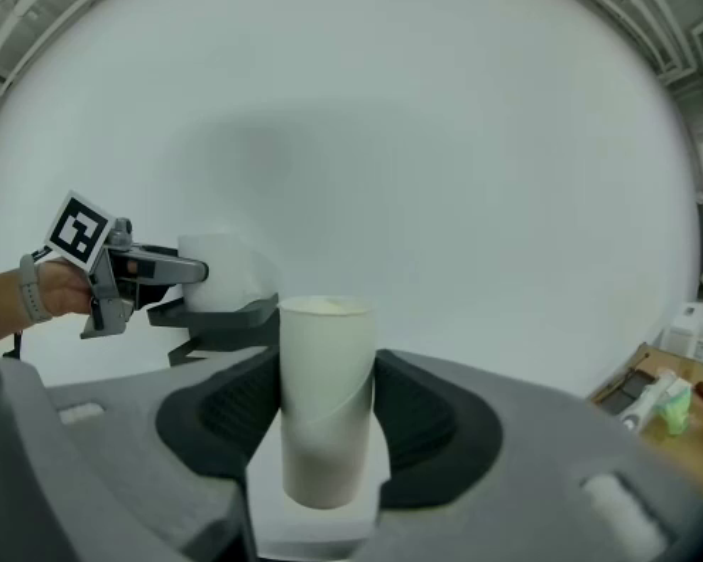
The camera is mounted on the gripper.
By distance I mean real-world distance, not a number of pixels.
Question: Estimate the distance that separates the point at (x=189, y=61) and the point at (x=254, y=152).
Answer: About 13.1 inches

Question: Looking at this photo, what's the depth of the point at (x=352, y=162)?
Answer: About 12.7 inches

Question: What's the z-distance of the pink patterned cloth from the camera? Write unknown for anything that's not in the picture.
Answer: unknown

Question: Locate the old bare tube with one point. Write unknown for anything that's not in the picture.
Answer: (x=325, y=369)

